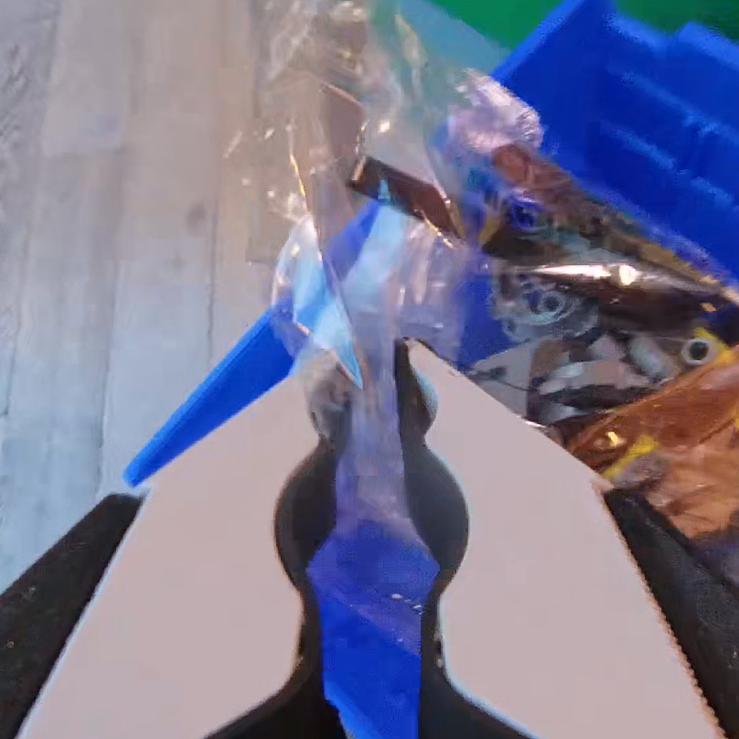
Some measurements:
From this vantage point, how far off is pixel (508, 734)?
6.4 centimeters
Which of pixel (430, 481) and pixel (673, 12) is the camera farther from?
pixel (673, 12)
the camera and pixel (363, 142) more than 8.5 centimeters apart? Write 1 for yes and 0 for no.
1
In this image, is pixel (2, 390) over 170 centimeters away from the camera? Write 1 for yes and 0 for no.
0
